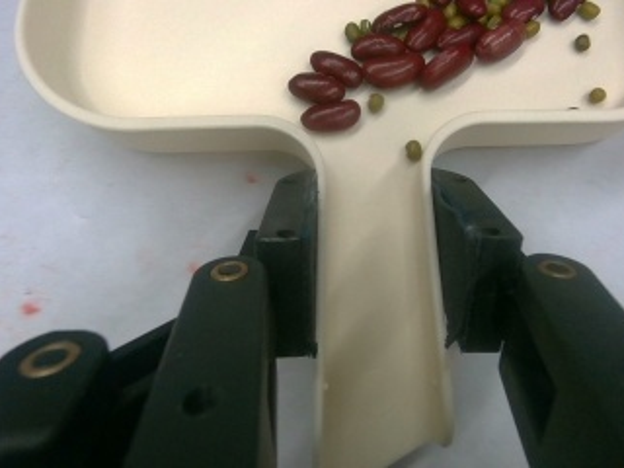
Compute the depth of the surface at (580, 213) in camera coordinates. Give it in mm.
108 millimetres

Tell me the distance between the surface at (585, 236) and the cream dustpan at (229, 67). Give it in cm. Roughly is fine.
10 centimetres

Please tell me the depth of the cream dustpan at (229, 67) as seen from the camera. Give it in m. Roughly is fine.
0.11 metres

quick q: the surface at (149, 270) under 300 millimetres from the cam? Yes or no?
yes

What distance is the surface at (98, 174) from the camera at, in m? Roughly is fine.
0.13 metres

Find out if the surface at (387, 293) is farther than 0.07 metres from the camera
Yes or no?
yes

